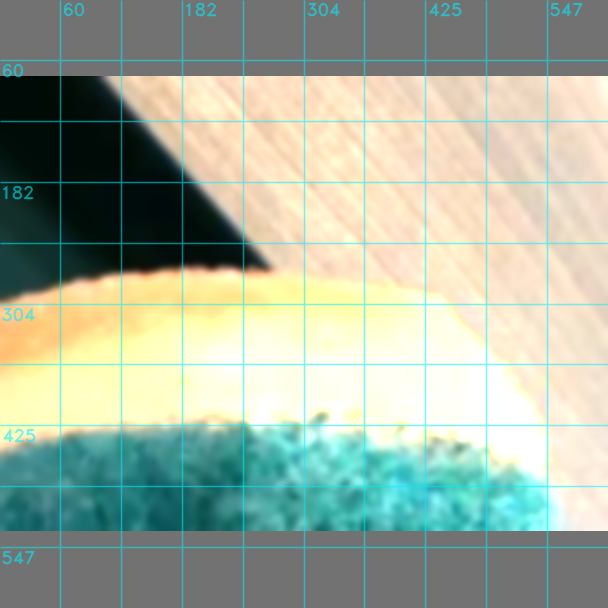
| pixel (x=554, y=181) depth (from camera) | 42 cm |
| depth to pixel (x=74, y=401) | 6 cm |
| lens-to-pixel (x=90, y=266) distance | 24 cm |
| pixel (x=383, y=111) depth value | 34 cm |
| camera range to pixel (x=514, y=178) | 40 cm |
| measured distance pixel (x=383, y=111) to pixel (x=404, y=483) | 28 cm |
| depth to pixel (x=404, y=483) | 6 cm |
